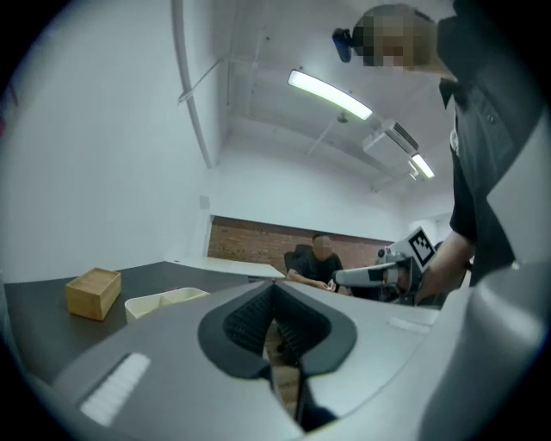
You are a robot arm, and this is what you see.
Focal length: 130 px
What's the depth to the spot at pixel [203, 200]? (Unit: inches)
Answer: About 69.2 inches
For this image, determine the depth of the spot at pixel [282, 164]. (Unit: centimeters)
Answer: About 234.0 centimeters
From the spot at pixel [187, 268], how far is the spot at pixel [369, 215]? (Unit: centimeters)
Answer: About 362.2 centimeters
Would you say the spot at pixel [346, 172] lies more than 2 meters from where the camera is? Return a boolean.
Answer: True
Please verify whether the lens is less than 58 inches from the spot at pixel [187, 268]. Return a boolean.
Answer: True
